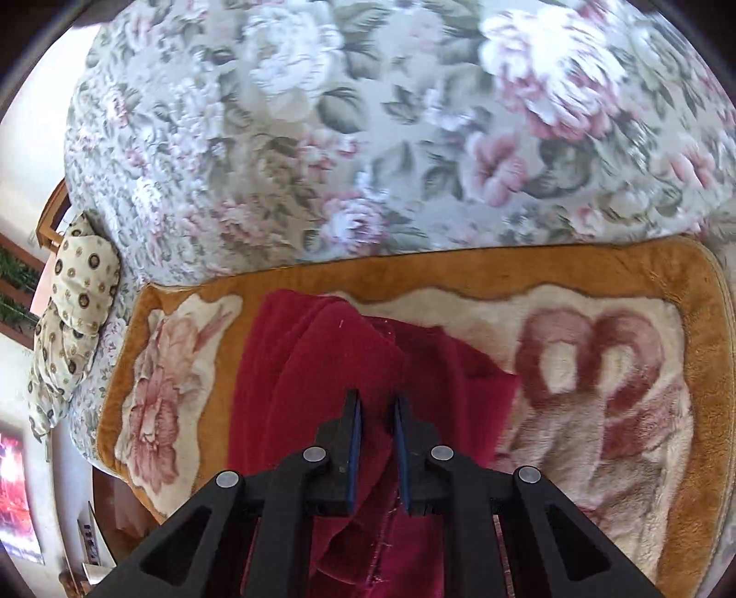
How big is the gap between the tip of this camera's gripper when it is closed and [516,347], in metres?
0.12

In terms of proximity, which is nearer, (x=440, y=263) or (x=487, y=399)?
(x=487, y=399)

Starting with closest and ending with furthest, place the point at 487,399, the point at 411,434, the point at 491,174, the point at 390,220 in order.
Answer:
the point at 411,434 → the point at 487,399 → the point at 491,174 → the point at 390,220

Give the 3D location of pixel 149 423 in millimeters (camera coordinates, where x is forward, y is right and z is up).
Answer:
(363, -386, -170)

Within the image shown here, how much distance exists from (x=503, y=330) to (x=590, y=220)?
5.67 inches

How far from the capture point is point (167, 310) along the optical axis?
0.53 metres

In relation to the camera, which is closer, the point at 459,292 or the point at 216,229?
the point at 459,292

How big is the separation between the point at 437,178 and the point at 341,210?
0.11 meters

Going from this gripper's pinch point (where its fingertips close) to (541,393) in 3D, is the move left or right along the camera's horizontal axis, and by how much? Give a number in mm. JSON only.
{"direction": "right", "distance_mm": 111}

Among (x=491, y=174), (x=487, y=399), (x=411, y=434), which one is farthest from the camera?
(x=491, y=174)

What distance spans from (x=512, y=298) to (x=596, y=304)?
6.9 cm

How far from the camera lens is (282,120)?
214 mm

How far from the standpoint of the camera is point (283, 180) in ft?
0.86

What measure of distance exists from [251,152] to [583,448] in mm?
392

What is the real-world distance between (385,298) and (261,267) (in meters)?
0.21

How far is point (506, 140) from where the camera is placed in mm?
170

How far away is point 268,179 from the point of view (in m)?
0.27

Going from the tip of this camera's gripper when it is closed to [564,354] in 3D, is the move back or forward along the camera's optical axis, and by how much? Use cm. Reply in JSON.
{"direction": "forward", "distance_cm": 3.0}

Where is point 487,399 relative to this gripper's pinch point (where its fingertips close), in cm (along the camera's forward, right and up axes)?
(2.0, 6.6, -0.5)

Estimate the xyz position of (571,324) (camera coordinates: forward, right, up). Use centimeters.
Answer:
(16.4, 14.3, 0.2)

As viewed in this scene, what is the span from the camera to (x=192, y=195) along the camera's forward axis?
1.027 feet

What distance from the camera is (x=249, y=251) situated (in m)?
0.36

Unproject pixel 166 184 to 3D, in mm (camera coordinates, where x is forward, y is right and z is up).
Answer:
(316, -317, 221)

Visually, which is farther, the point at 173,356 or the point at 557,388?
the point at 173,356

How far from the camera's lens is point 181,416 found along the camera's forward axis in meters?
0.33

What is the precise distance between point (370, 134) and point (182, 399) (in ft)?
1.34

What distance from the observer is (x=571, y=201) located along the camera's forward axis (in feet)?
0.61
